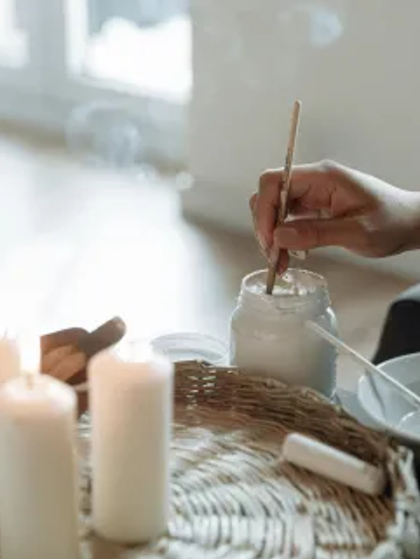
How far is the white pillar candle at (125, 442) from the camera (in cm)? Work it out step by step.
Endpoints: (130, 341), (130, 543)
Physical size ≈ 13.8 cm
Apparent size = 543 - 341 = 202 px
Focal length ≈ 1290 px
Depth = focal length × physical size / apparent size = 1290 × 13.8 / 202 = 88.1 cm
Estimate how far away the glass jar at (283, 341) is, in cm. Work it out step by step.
Endpoints: (289, 268), (289, 383)
Physical size ≈ 10.0 cm
Apparent size = 383 - 268 = 115 px
Depth = focal length × physical size / apparent size = 1290 × 10.0 / 115 = 112.2 cm
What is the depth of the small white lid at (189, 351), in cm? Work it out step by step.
Endpoints: (151, 344), (228, 350)
Physical size ≈ 7.5 cm
Apparent size = √((228 - 151)² + (350 - 344)²) = 77 px
Depth = focal length × physical size / apparent size = 1290 × 7.5 / 77 = 125.6 cm
